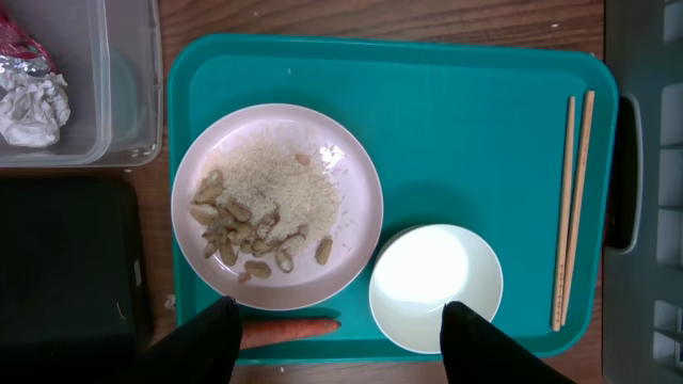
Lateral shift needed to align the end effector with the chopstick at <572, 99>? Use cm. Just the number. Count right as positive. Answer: 22.2
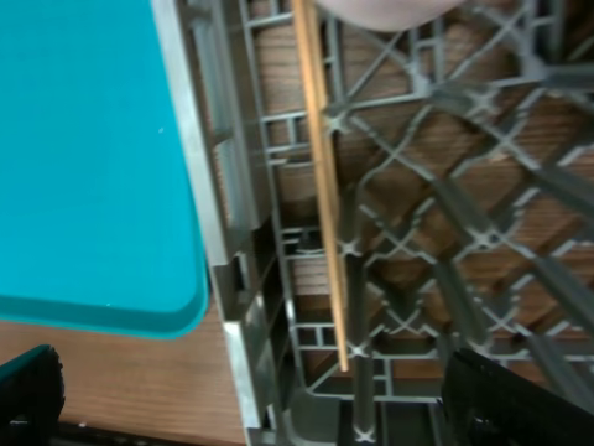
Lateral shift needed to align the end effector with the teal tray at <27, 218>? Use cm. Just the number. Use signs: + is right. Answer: -18.3
